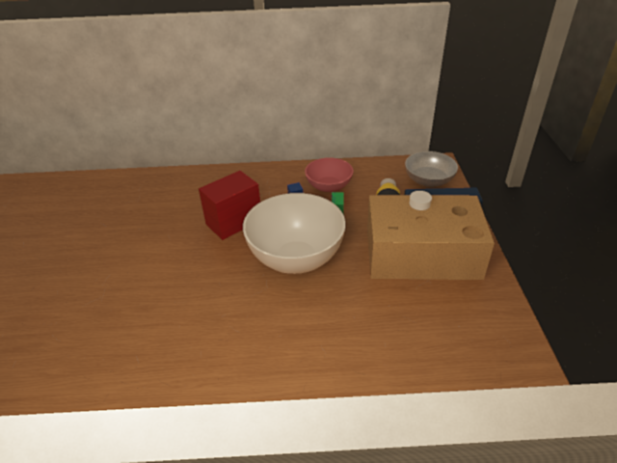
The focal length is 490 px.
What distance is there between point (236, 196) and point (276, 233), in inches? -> 3.7 in
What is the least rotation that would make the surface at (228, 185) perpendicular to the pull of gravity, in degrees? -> 0°
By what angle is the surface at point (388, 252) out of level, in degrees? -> 90°
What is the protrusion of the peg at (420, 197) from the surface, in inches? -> 0.5 in
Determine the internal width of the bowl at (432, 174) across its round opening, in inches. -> 3.9 in
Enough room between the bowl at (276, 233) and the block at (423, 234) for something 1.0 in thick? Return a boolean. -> true
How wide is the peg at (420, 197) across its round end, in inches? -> 1.4 in
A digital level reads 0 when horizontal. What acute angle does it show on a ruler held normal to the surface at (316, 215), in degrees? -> 25°
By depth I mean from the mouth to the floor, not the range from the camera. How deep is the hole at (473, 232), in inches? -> 0.3 in
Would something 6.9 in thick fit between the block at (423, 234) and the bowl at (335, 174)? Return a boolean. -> false
